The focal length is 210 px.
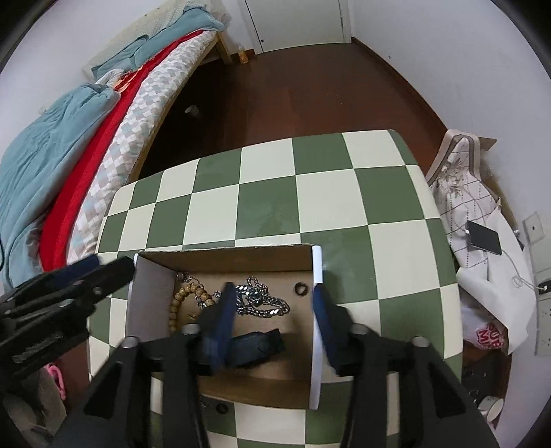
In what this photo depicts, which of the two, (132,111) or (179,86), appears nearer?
(132,111)

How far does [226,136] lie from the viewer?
3.349ft

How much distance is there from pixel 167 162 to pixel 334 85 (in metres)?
1.104

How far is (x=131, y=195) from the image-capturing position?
33.9 centimetres

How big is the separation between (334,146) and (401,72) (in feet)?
4.208

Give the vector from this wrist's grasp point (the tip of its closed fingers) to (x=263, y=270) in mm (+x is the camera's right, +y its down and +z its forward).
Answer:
(-12, 0, 87)

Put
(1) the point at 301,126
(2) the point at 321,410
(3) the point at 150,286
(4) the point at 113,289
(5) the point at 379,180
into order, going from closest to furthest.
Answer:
1. (4) the point at 113,289
2. (2) the point at 321,410
3. (3) the point at 150,286
4. (5) the point at 379,180
5. (1) the point at 301,126

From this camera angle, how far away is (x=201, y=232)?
265 mm

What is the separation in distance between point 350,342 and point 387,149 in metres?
0.277

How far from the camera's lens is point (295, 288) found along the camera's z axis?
0.691ft

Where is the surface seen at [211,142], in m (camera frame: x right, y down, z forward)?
(-0.338, -0.496, 1.031)

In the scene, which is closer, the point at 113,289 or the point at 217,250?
the point at 113,289

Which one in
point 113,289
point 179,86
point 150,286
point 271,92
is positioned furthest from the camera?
point 271,92

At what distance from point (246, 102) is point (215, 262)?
125.4 centimetres

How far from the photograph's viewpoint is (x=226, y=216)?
0.265m

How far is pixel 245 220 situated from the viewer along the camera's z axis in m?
0.256

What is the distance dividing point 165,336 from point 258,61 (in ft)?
6.694

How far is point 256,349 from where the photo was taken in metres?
0.146

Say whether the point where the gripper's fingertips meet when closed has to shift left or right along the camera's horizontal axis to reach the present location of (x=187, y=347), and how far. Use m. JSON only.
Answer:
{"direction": "left", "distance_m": 0.033}

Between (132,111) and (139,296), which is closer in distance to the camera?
(139,296)

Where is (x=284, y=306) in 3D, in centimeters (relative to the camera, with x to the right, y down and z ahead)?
(1.0, 7.2, 20.5)

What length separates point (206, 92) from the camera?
4.347 feet

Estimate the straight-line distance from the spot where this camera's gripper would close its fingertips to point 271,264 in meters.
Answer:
0.071

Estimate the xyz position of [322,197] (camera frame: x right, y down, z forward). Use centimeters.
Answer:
(5.7, -4.4, 24.5)

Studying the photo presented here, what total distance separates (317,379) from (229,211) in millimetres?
215

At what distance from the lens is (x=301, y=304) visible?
0.668 feet

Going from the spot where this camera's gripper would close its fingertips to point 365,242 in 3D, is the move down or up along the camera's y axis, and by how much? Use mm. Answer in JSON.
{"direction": "up", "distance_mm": 28}
